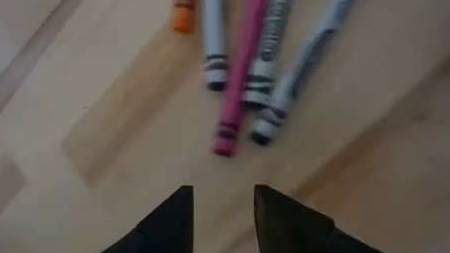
The gripper should point straight at the magenta crayon at (236, 70). How far must it move in each in-plane direction?
0.4 cm to the right, 4.0 cm up
Which way and how far, horizontally and vertically, to line the fingers up with the orange crayon at (183, 15)?
1.7 cm to the left, 6.1 cm up
Along the tool's pointing axis, how far past the tip is the magenta crayon at (236, 70)?
3.6 cm
